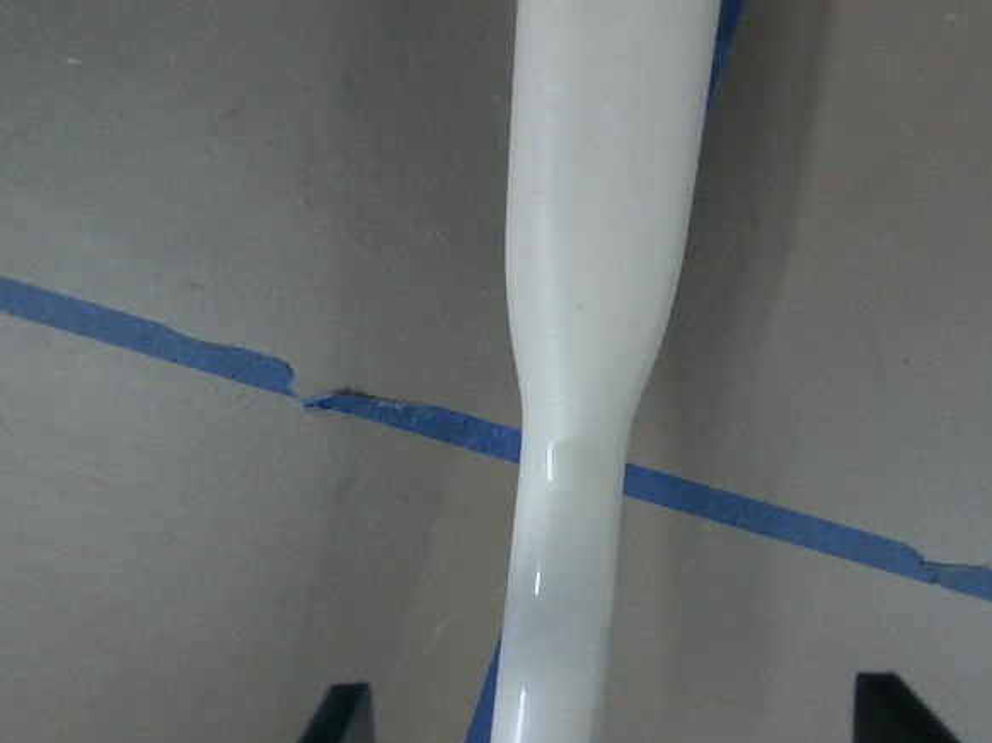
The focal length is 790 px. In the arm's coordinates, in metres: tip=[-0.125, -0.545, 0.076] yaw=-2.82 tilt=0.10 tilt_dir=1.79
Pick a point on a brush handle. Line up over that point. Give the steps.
Brush handle: at (611, 72)
Going straight down, the gripper lands at: (605, 672)
Error right in the picture ≈ 0.002 m
Error up in the picture ≈ 0.123 m
Picture right, in the arm's axes = (cos(yaw), sin(yaw)) = (cos(-2.82), sin(-2.82)) = (-0.949, -0.316)
Picture up, in the arm's axes = (-sin(yaw), cos(yaw)) = (0.316, -0.949)
Move = error right × picture right + error up × picture up = 0.002 × (-0.949, -0.316) + 0.123 × (0.316, -0.949) = (0.037, -0.117) m
Goal = tip + move = (-0.125, -0.545) + (0.037, -0.117) = (-0.088, -0.662) m
Distance to move = √(0.037² + (-0.117)²) = 0.123 m
Lined up to begin with (within 0.02 m)? 0.123 ≥ 0.02, so no
